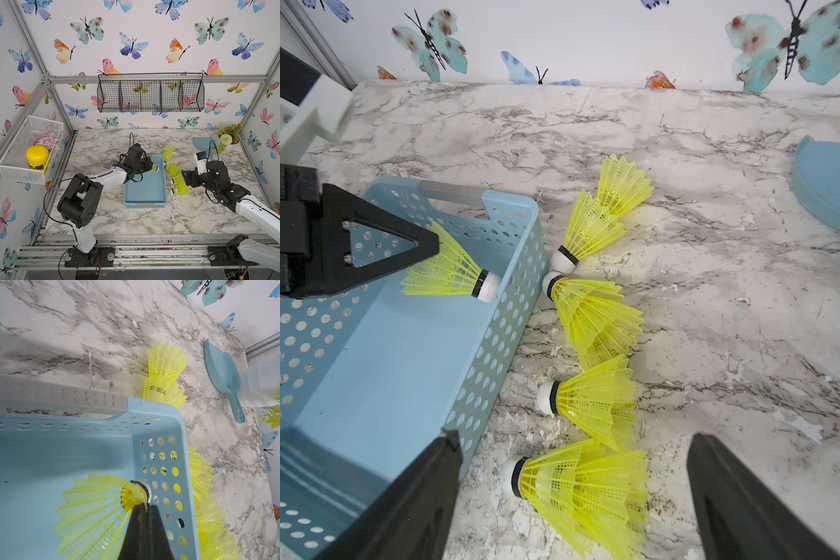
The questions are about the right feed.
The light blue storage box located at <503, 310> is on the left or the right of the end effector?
left
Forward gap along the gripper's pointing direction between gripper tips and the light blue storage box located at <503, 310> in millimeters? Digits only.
156
